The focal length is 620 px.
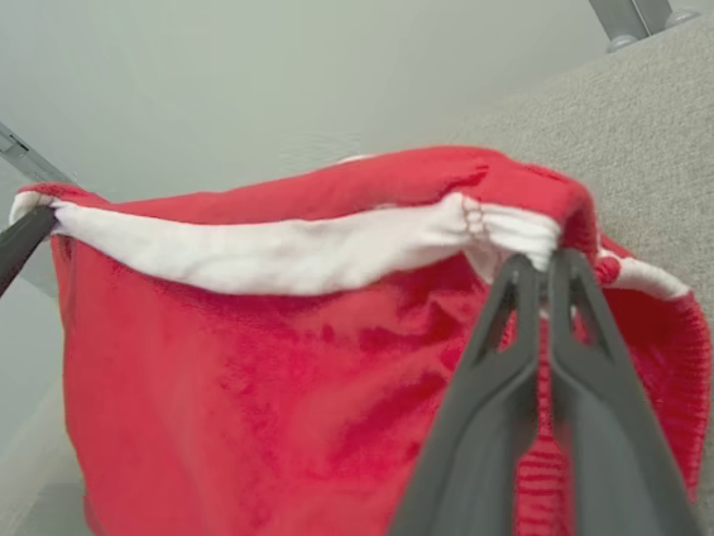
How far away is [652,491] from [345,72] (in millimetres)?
775

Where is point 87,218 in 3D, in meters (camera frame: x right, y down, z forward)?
(-0.110, -0.022, 0.301)

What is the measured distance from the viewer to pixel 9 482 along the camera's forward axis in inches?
17.82

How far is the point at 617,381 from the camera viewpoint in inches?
2.82

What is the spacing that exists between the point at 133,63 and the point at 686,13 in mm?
729

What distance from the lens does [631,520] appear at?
0.058m

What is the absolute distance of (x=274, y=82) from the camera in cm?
85.0

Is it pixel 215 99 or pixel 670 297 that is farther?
pixel 215 99

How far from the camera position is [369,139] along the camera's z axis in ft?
2.807

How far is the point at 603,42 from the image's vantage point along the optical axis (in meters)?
0.600

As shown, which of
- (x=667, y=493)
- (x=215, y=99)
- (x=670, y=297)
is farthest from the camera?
(x=215, y=99)

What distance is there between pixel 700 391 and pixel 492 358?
0.085 m

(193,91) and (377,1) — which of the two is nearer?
(377,1)

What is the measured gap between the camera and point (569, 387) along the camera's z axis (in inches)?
2.87

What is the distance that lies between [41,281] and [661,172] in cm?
96.2

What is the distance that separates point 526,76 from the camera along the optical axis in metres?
0.672

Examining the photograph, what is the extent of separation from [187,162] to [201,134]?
0.079 m

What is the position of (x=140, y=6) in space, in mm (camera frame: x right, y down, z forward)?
(-264, -328, 850)

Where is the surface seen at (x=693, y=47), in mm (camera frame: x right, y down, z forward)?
(153, -102, 257)

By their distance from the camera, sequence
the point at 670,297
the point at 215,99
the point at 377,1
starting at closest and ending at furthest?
the point at 670,297, the point at 377,1, the point at 215,99

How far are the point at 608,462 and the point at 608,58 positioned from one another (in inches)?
11.85

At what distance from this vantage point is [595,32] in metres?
0.598
